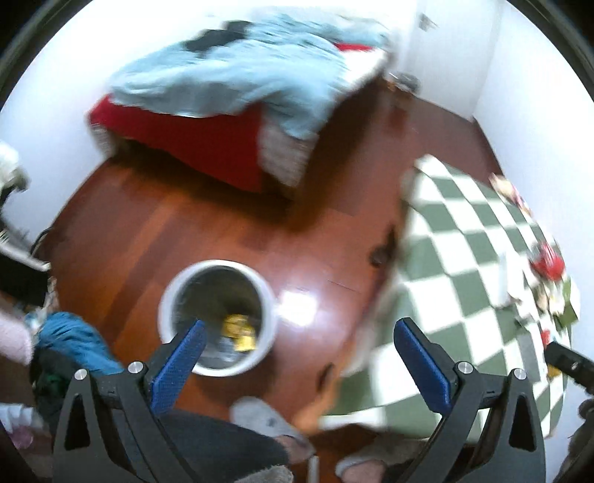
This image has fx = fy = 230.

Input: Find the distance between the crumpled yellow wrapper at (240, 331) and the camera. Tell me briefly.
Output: About 0.618 metres.
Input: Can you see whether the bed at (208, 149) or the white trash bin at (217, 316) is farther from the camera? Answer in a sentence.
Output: The bed is the farther one.
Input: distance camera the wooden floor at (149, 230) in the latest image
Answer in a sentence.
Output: The camera is 0.859 metres from the wooden floor at (149, 230) in the latest image.
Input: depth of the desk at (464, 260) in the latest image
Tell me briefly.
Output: 0.311 metres, roughly.
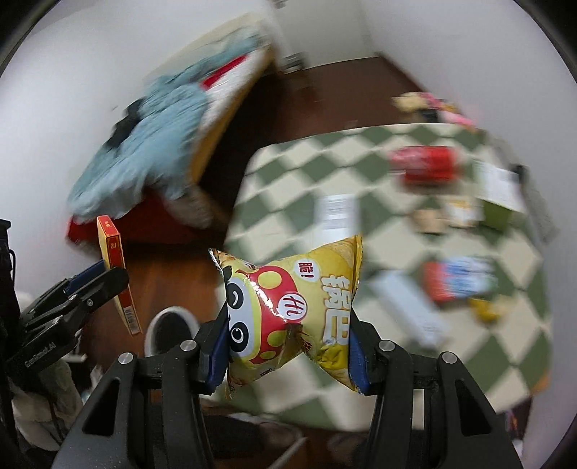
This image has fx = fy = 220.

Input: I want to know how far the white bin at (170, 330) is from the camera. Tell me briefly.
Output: Somewhere near 0.652 metres.
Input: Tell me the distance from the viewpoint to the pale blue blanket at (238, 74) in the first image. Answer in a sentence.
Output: Its depth is about 0.482 metres.
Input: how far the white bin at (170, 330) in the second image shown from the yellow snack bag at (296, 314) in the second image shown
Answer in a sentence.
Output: My estimate is 0.747 metres.
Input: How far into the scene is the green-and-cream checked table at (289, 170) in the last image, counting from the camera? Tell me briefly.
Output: Approximately 0.455 metres.
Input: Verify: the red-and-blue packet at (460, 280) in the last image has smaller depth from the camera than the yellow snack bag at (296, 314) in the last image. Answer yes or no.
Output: no
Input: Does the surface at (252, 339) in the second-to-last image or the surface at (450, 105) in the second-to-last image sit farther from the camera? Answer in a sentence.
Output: I think the surface at (450, 105) in the second-to-last image.
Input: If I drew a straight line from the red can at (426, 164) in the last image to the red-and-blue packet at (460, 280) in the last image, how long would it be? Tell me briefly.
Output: ~0.179 metres
